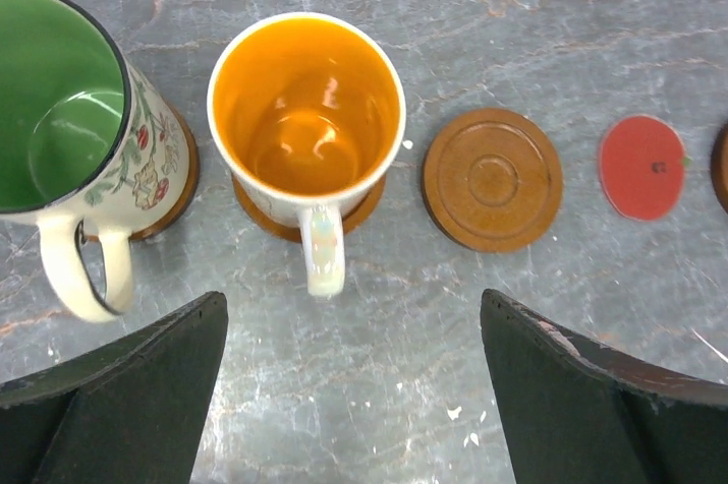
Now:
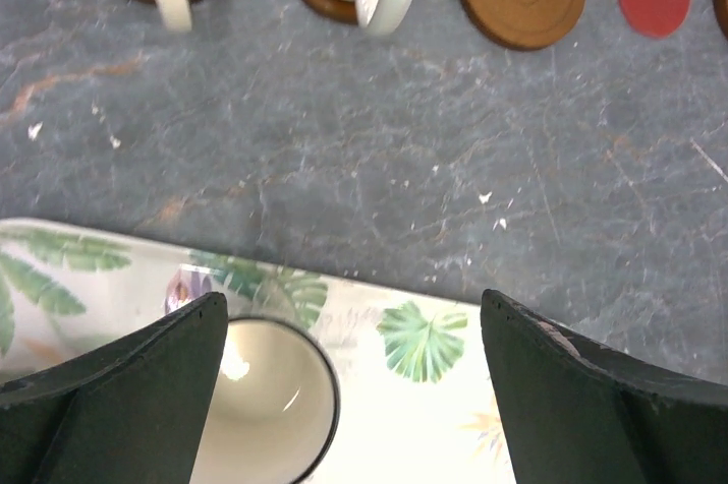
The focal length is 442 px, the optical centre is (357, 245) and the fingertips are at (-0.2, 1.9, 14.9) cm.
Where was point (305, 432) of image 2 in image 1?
out of view
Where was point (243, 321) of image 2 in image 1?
out of view
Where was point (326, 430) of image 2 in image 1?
out of view
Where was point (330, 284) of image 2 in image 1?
out of view
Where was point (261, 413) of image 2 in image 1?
out of view
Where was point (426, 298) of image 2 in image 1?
out of view
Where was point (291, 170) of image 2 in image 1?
[246, 399]
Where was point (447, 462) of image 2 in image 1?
out of view
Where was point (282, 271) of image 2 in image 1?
out of view
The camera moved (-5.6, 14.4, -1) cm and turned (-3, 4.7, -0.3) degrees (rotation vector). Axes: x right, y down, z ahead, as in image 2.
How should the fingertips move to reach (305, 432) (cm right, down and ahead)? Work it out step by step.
In image 1: out of view, so can't triangulate
Estimated depth ≈ 22.6 cm
Right of the camera = (x - centre x) * depth / focal length = (305 - 357) * 22.6 / 442 = -2.7 cm
Down from the camera = (y - centre y) * depth / focal length = (432 - 245) * 22.6 / 442 = 9.6 cm
From the fingertips = (right, down, depth) - fingertips = (-2.7, 9.6, 22.6) - (-0.2, 1.9, 14.9) = (-2.5, 7.7, 7.7) cm
Between the fingers? no
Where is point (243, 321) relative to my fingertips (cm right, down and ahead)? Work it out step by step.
In image 1: out of view, so can't triangulate
Estimated depth ≈ 20.8 cm
Right of the camera = (x - centre x) * depth / focal length = (243 - 357) * 20.8 / 442 = -5.4 cm
Down from the camera = (y - centre y) * depth / focal length = (321 - 245) * 20.8 / 442 = 3.6 cm
From the fingertips = (right, down, depth) - fingertips = (-5.4, 3.6, 20.8) - (-0.2, 1.9, 14.9) = (-5.2, 1.7, 5.9) cm
Between the fingers? no
